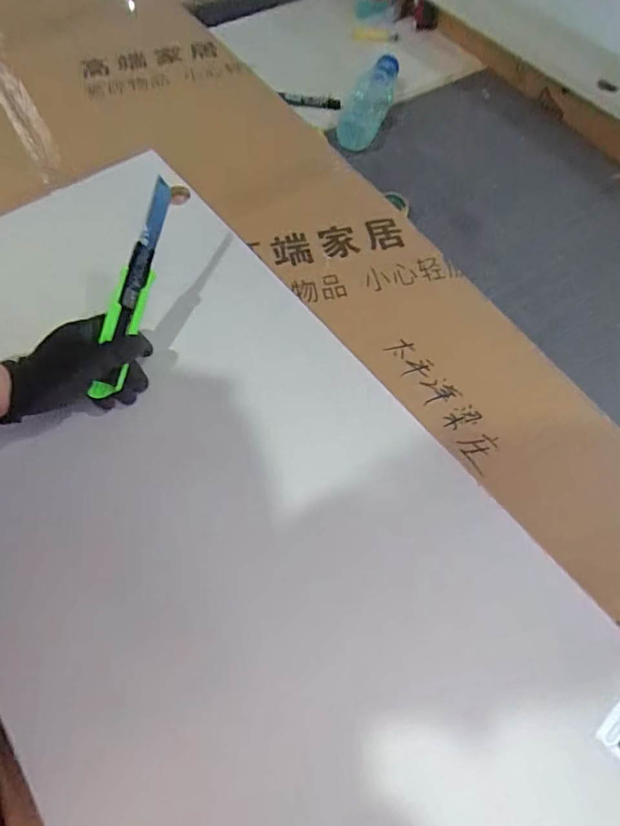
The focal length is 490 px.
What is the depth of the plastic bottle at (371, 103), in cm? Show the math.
Edge pixels: (392, 55), (345, 150)
Actual size ≈ 16.8 cm
Apparent size = √((392 - 345)² + (150 - 55)²) = 106 px
Distance from the camera = focal length · actual size / apparent size = 490 · 16.8 / 106 = 77.7 cm
